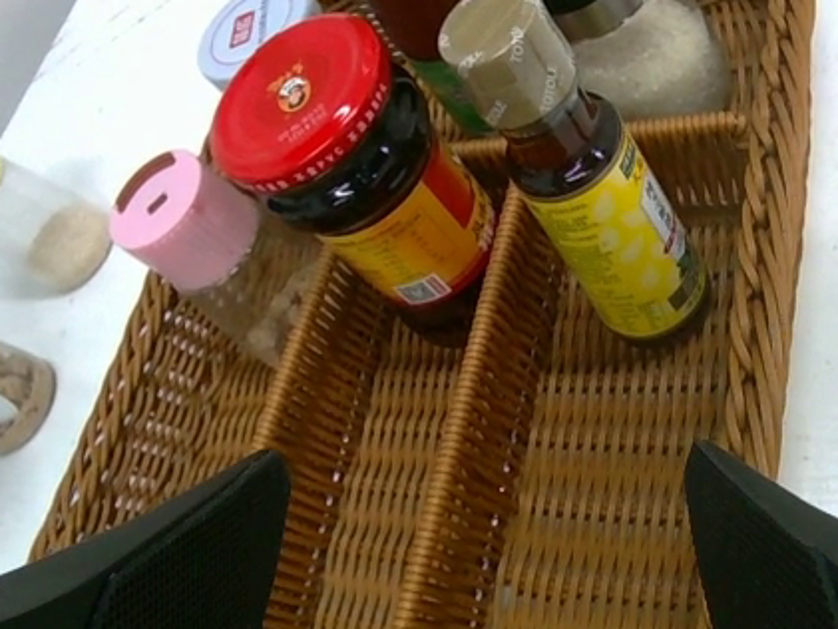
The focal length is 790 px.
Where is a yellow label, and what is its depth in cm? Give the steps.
Location: (620, 235)
Endpoints: (578, 278), (675, 216)
Size in pixels = √((675 - 578)² + (278 - 216)²) = 115 px
Physical size ≈ 3.8 cm
Depth = focal length × physical size / size in pixels = 790 × 3.8 / 115 = 26.1 cm
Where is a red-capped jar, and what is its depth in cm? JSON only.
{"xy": [323, 126], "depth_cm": 23.2}
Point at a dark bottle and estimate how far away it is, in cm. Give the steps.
Location: (594, 194)
Endpoints: (524, 193), (626, 133)
Size in pixels = √((626 - 524)² + (193 - 133)²) = 118 px
Physical size ≈ 3.4 cm
Depth = focal length × physical size / size in pixels = 790 × 3.4 / 118 = 22.8 cm
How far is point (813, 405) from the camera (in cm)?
28.2
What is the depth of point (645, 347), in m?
0.305
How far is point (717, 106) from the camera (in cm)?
32.4
